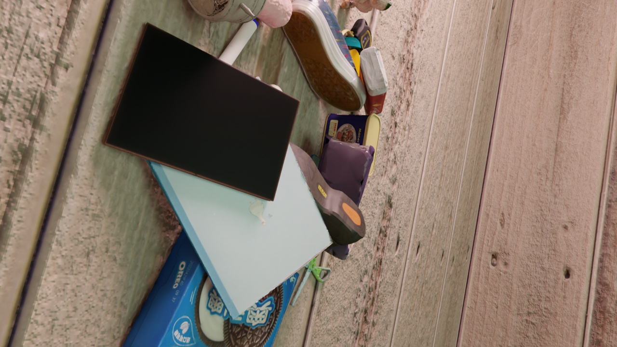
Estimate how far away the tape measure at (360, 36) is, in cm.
89.2
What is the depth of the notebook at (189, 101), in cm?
52.2
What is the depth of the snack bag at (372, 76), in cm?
84.8
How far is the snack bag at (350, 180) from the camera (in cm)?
76.7
